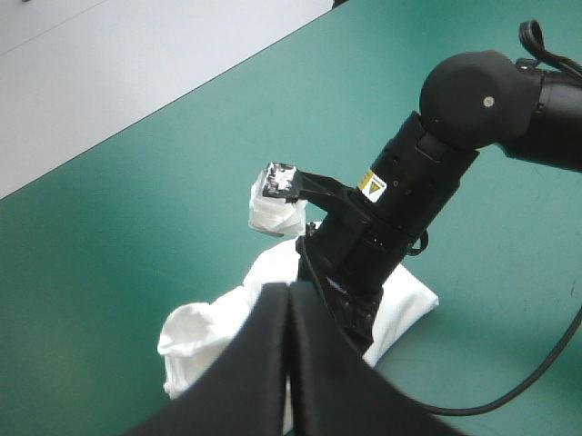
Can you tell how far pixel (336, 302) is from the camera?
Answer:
32.2 cm
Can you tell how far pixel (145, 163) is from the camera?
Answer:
61.1 cm
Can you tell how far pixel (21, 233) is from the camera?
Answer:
58.1 cm
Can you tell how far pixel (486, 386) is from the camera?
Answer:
42.1 cm
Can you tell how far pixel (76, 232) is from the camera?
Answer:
57.0 cm
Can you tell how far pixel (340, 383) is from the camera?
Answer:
7.2 cm
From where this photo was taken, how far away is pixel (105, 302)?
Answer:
51.7 cm
